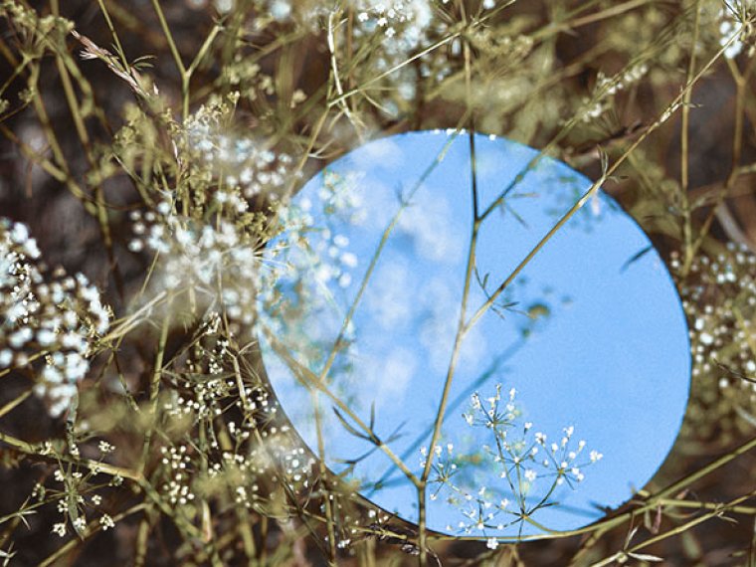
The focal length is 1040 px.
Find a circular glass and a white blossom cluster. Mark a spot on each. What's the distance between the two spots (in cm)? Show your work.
Circular glass: pixel (474, 334), depth ≈ 40.9 cm
White blossom cluster: pixel (510, 464), depth ≈ 39.6 cm
Offset in the image plane ≈ 5.0 cm
Depth offset = 40.9 - 39.6 = 1.3 cm
Total distance = √(offset in the image plane² + depth offset²) = √(5.0² + 1.3²) = 5.2 cm
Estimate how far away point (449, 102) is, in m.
0.46
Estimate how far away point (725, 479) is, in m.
0.47
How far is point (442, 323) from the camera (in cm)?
40.6
